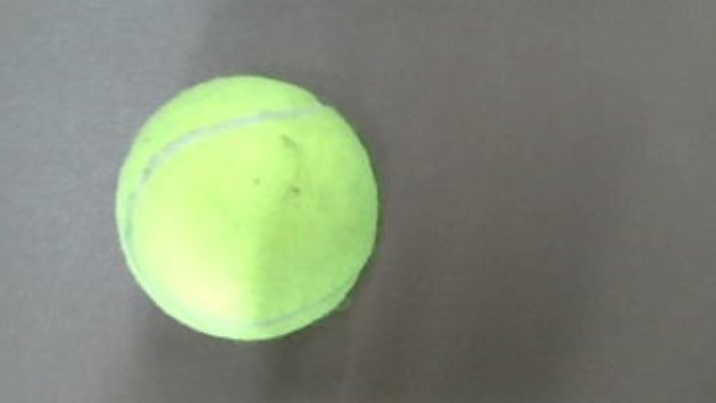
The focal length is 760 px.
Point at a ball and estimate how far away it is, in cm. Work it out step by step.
Position in the image: (245, 208)
Edges: (247, 77), (247, 341)
Apparent size = 341 - 77 = 264 px
Physical size ≈ 6.3 cm
Distance = focal length · physical size / apparent size = 760 · 6.3 / 264 = 18.1 cm
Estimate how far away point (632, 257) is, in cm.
22.6
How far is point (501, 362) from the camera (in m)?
0.228
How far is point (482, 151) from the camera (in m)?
0.222
